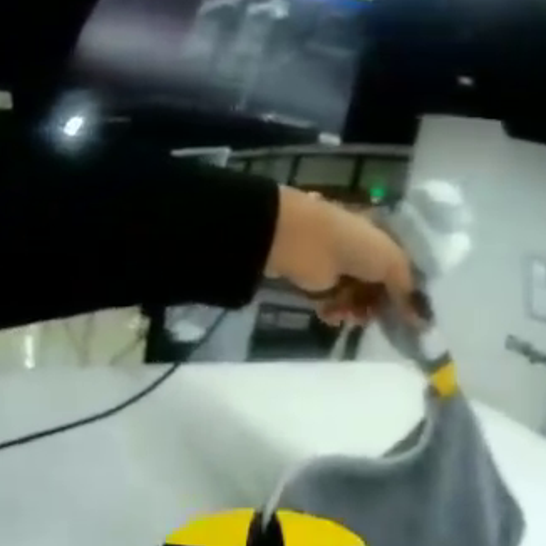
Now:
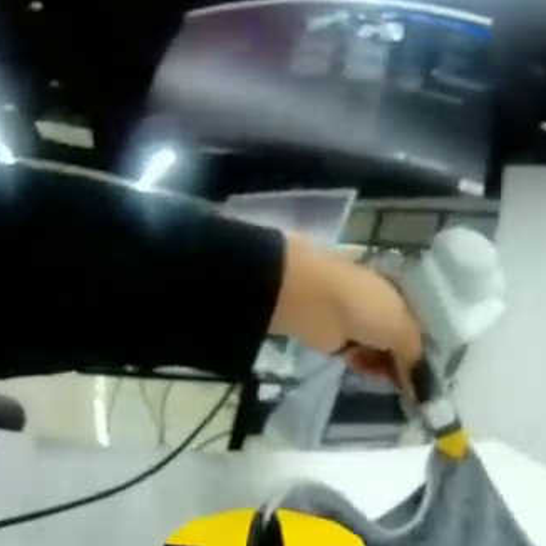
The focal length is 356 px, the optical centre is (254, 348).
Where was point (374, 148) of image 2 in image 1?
[250, 109]
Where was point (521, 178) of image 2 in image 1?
[439, 127]
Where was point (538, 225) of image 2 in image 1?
[453, 170]
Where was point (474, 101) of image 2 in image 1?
[340, 65]
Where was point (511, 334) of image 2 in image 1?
hidden
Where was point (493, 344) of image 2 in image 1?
hidden
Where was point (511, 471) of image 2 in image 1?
[406, 384]
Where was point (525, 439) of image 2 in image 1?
hidden
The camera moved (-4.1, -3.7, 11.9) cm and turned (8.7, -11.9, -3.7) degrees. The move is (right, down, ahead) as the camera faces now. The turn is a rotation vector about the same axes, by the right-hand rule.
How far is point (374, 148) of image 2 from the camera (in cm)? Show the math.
Same point in image 1: (250, 109)
Lens distortion: too large to triangulate
Estimated depth ≈ 40.8 cm
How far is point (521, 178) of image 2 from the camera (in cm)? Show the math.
Same point in image 1: (439, 127)
Lens distortion: too large to triangulate
Estimated depth ≈ 206.8 cm
